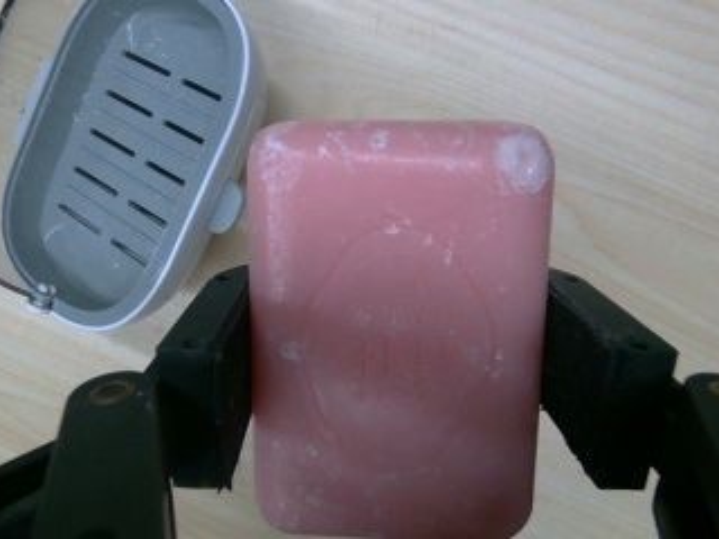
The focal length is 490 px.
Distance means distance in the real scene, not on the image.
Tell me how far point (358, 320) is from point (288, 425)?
21mm

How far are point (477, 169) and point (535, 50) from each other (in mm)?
161

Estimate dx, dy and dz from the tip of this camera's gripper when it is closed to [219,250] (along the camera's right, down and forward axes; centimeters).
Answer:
(-6.9, -1.7, 10.5)

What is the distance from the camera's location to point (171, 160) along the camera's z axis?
178 mm

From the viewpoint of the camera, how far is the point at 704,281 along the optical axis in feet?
0.675

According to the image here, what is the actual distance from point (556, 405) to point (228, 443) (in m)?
0.054

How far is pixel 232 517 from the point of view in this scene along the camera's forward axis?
9.12 inches

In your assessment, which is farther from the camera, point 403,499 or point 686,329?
point 686,329

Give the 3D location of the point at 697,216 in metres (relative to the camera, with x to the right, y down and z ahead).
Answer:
(0.140, -0.022, 0.203)

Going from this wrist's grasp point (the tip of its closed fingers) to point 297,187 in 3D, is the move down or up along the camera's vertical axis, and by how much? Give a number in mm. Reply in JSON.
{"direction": "up", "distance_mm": 21}

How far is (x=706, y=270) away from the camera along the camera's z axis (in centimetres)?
20.5

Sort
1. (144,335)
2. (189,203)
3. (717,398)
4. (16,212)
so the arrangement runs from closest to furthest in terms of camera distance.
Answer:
(717,398) < (189,203) < (16,212) < (144,335)

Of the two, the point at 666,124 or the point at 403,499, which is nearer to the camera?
the point at 403,499

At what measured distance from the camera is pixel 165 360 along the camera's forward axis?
0.068 meters

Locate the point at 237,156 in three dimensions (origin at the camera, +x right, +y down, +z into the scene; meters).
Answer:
(-0.042, -0.039, 0.167)

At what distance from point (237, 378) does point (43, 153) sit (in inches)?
6.63

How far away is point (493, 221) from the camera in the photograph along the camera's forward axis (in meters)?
0.072

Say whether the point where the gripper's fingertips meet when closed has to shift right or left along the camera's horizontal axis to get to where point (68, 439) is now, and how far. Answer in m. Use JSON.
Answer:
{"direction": "left", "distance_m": 0.041}

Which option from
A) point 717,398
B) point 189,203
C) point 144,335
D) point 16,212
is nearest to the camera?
point 717,398

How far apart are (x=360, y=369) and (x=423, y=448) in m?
0.016

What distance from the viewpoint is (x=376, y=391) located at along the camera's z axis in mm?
76

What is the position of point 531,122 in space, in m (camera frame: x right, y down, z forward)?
(0.071, -0.061, 0.204)

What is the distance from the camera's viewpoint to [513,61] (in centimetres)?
20.3

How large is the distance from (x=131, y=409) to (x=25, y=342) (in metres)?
0.214

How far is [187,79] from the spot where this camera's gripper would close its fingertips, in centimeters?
12.4

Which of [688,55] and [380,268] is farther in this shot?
[688,55]

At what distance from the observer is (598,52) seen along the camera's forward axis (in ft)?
0.657
